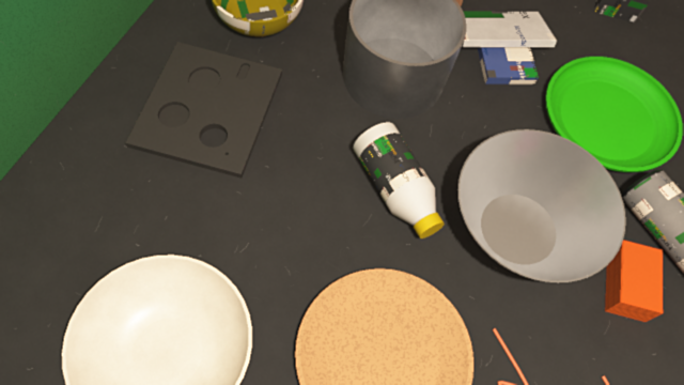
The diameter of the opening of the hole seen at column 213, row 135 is 1.3 inches.
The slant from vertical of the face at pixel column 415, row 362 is 90°.
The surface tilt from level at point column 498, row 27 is 17°.
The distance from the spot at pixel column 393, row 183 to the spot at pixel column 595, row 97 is 12.8 inches.
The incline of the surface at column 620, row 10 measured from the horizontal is 90°.
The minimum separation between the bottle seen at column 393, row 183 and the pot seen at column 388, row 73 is 1.3 inches.
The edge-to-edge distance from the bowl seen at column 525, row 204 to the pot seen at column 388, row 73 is 3.7 inches.
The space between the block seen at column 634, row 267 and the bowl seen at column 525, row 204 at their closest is 1.2 inches.
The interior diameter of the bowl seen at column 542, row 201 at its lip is 6.7 inches.
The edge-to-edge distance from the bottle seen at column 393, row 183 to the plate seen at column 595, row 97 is 7.2 inches.
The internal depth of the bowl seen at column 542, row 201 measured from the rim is 2.7 inches.
